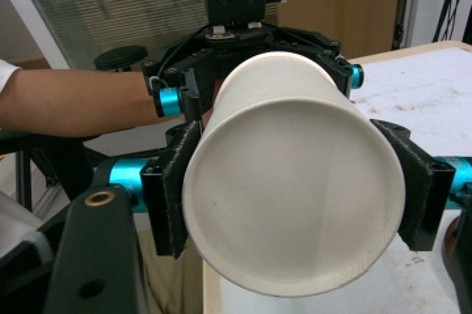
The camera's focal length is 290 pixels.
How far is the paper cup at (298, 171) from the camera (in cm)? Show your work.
Physical size ≈ 5.6 cm
Opposite edges: (204, 256), (362, 115)
Size in the image = √((362 − 204)² + (256 − 115)²) = 212 px
Depth = focal length × physical size ÷ size in the image = 290 × 5.6 ÷ 212 = 7.7 cm
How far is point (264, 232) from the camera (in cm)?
7.9
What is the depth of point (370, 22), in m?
1.818
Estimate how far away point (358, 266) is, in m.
0.080
